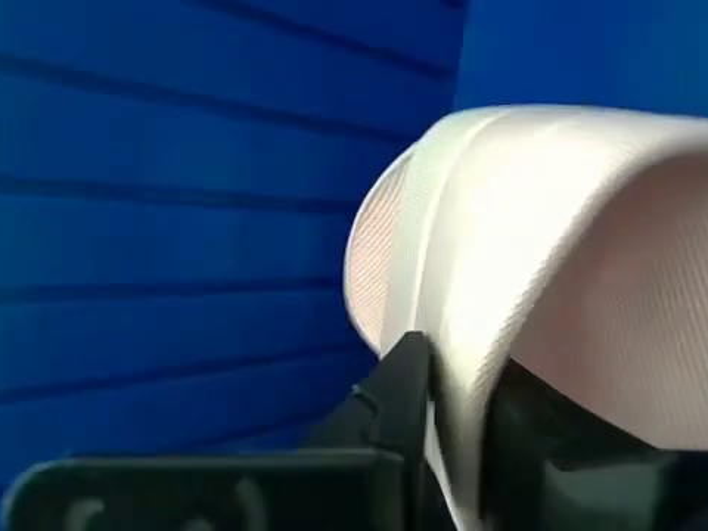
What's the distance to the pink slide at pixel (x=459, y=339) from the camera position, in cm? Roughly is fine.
Estimated at 9 centimetres.
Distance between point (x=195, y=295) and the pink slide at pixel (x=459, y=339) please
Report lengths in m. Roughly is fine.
Roughly 0.13 metres.
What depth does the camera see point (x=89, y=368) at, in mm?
Looks like 173 millimetres.
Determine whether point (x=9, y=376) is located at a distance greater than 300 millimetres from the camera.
no
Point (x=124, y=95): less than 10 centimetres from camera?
no
